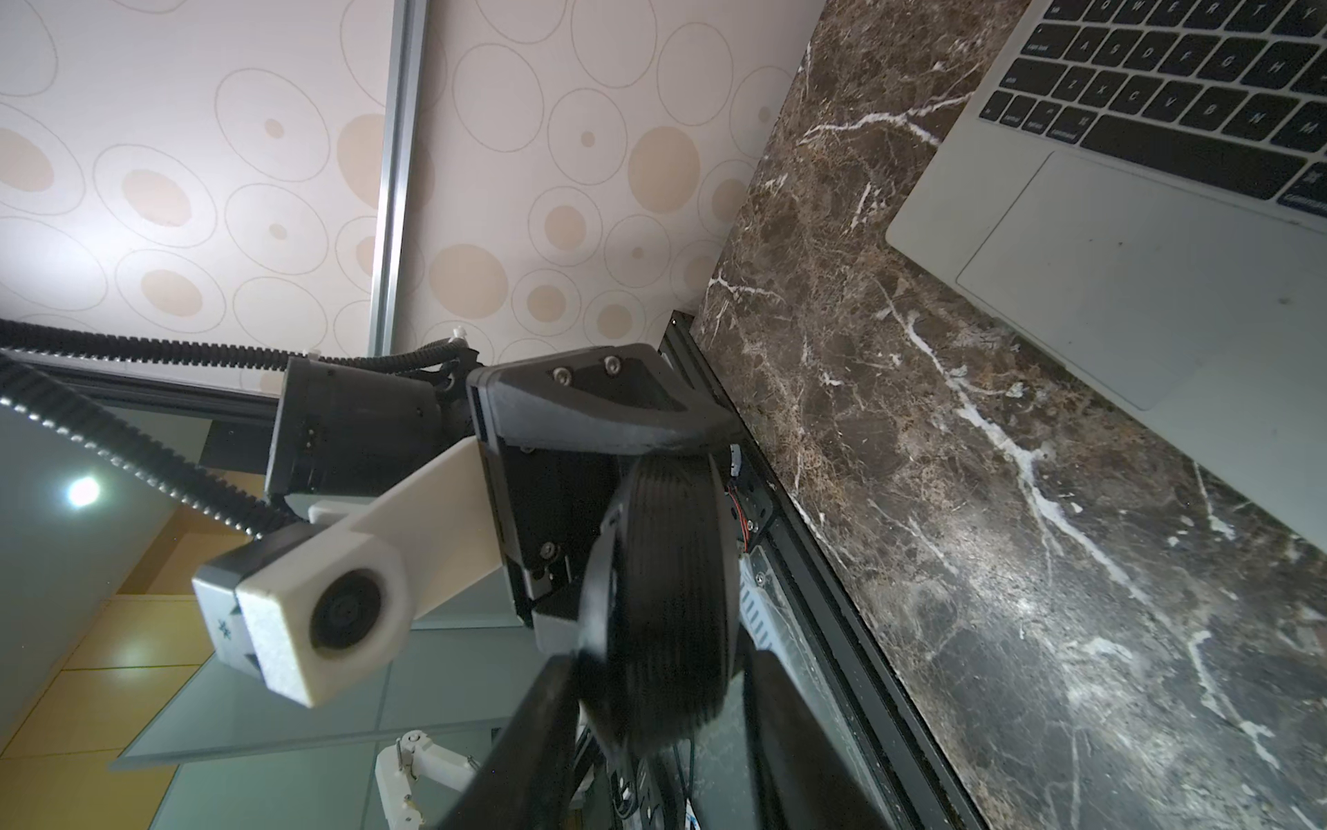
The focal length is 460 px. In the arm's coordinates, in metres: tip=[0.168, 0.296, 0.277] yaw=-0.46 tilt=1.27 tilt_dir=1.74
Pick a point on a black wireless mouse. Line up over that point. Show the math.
Black wireless mouse: pixel (667, 576)
Going straight down, the gripper lands at: (704, 676)
Offset right in the picture: about -0.002 m
Offset up in the picture: about 0.019 m
Picture right, in the arm's axes = (cos(yaw), sin(yaw)) = (cos(-0.46), sin(-0.46)) = (0.896, -0.444)
Picture up, in the arm's axes = (-sin(yaw), cos(yaw)) = (0.444, 0.896)
Move = offset right * picture right + offset up * picture up = -0.002 * (0.896, -0.444) + 0.019 * (0.444, 0.896) = (0.007, 0.018) m
Target = tip + move = (0.168, 0.296) + (0.007, 0.018) = (0.175, 0.314) m
Distance to move = sqrt(0.007^2 + 0.018^2) = 0.019 m
Lined up to begin with (within 0.02 m)? 0.019 < 0.02, so yes
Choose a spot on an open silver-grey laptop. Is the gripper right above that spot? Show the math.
Open silver-grey laptop: pixel (1114, 272)
Going straight down, the gripper lands at: (704, 676)
Offset right in the picture: about 0.032 m
Offset up in the picture: about 0.174 m
Picture right, in the arm's axes = (cos(yaw), sin(yaw)) = (cos(-0.46), sin(-0.46)) = (0.896, -0.444)
Picture up, in the arm's axes = (-sin(yaw), cos(yaw)) = (0.444, 0.896)
Move = offset right * picture right + offset up * picture up = 0.032 * (0.896, -0.444) + 0.174 * (0.444, 0.896) = (0.106, 0.142) m
Target = tip + move = (0.168, 0.296) + (0.106, 0.142) = (0.274, 0.438) m
Distance to move = sqrt(0.106^2 + 0.142^2) = 0.177 m
Lined up (within 0.02 m)? 0.177 >= 0.02, so no
